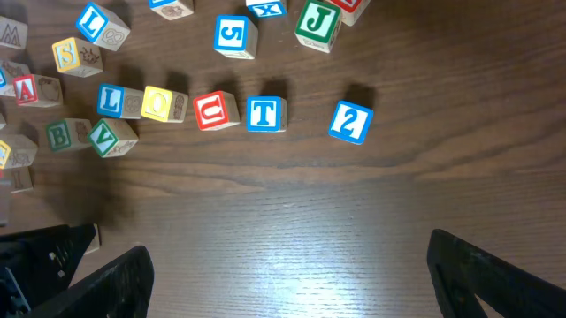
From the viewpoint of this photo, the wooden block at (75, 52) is 11.4 inches away.
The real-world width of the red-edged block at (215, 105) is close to 1.5 inches.
